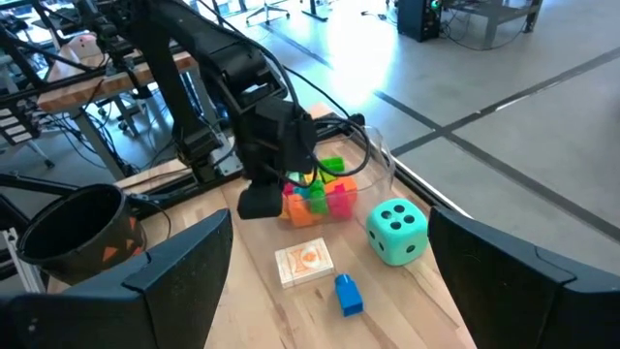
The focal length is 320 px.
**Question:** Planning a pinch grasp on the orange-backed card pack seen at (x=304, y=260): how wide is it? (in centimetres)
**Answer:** 9 cm

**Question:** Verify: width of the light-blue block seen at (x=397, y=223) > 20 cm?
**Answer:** No.

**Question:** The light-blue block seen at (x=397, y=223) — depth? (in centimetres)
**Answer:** About 51 cm from the camera.

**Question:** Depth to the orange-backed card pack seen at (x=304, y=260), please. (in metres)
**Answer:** Roughly 0.55 m.

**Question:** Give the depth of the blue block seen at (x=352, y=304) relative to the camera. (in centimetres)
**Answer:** It's about 47 cm away.

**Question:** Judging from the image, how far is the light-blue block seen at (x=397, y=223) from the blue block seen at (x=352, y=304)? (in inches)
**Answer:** It comes to 6 in.

